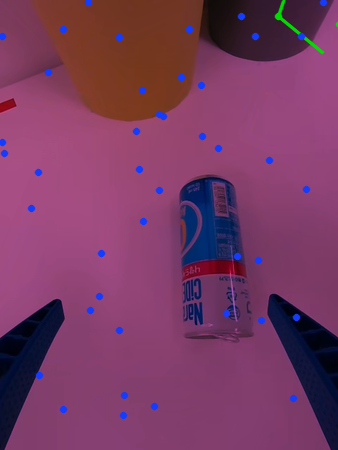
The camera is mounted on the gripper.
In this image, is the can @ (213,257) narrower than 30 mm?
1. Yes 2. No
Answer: 2
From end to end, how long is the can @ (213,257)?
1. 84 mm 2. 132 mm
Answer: 2
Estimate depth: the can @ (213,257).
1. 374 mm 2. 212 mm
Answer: 2
